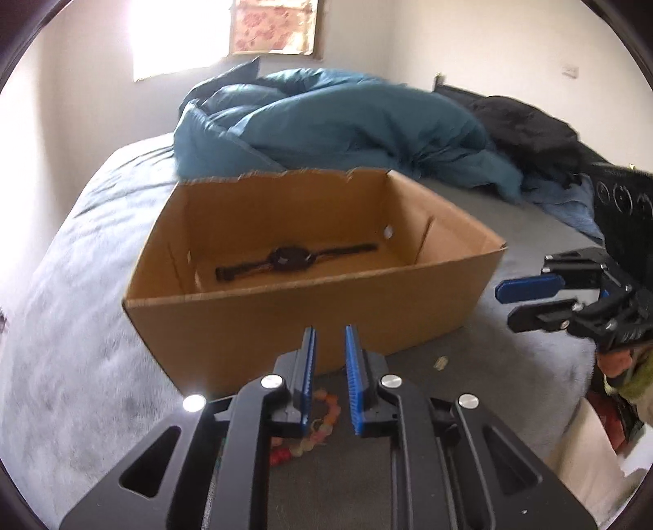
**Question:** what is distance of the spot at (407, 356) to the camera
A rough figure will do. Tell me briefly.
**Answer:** The spot at (407, 356) sits 225 millimeters from the camera.

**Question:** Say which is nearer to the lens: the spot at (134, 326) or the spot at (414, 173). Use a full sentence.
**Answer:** Of the two, the spot at (134, 326) and the spot at (414, 173), the one nearest the camera is the spot at (134, 326).

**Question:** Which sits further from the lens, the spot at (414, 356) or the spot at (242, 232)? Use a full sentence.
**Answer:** Between the spot at (242, 232) and the spot at (414, 356), the object deeper in the scene is the spot at (242, 232).

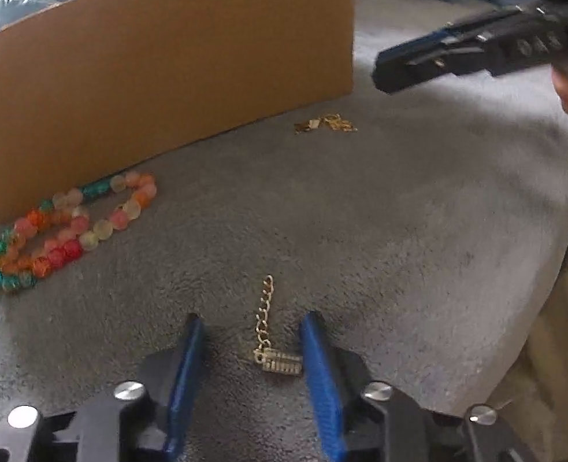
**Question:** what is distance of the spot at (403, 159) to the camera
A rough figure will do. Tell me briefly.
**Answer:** The spot at (403, 159) sits 194 millimeters from the camera.

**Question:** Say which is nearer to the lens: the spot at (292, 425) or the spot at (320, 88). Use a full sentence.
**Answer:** Of the two, the spot at (292, 425) and the spot at (320, 88), the one nearest the camera is the spot at (292, 425).

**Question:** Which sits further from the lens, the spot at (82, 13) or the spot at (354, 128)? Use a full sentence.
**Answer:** Between the spot at (354, 128) and the spot at (82, 13), the object deeper in the scene is the spot at (354, 128).

